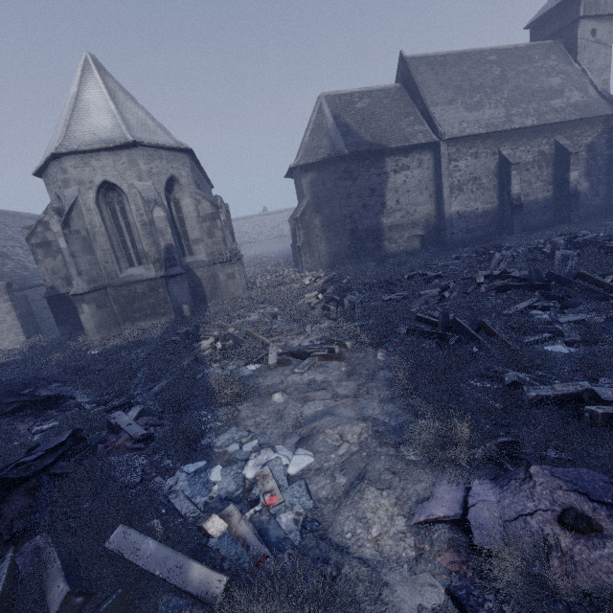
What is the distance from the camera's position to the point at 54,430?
19.2 feet

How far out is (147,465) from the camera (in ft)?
15.2

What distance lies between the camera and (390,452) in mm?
4039

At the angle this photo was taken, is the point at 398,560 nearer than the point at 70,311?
Yes

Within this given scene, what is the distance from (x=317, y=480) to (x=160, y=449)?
266cm

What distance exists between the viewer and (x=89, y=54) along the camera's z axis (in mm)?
13516

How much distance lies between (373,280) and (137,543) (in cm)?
1197

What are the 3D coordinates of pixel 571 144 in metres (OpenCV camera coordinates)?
(17.40, -10.67, 20.14)

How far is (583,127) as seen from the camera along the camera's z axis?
20.7 m

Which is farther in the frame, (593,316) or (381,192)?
(381,192)

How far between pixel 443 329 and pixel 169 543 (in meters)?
6.16

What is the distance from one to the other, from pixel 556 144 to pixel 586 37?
29.9ft

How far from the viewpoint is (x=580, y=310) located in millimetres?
7012

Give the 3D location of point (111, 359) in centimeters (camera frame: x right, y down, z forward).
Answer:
(-598, 163, 941)

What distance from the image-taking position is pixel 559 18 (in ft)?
72.9

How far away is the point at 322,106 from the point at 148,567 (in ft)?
78.2

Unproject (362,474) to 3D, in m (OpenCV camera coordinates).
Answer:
(0.69, 2.07, 3.78)

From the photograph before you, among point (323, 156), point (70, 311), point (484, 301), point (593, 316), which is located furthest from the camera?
point (323, 156)

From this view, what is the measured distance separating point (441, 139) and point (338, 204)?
7270 millimetres

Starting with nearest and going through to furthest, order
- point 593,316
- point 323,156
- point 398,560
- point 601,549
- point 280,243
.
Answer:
point 601,549 < point 398,560 < point 593,316 < point 323,156 < point 280,243

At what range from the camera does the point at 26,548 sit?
3293 millimetres

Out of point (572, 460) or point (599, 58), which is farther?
point (599, 58)

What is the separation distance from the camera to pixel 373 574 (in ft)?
8.90
